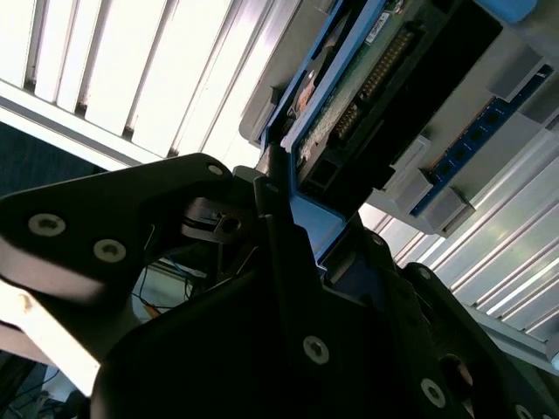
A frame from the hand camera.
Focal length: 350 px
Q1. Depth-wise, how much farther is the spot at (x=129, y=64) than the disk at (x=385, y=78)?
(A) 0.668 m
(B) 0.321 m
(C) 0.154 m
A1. C

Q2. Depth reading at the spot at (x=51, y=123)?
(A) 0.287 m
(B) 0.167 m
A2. A

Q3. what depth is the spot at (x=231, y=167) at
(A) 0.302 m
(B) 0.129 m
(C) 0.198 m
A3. A

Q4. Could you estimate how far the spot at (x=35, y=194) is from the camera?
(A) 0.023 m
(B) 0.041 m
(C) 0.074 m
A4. C

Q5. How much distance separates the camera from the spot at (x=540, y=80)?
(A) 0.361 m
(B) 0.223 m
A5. B

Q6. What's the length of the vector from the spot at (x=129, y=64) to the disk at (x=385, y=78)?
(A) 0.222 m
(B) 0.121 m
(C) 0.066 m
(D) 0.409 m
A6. A

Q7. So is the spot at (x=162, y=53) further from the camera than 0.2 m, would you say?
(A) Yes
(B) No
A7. A

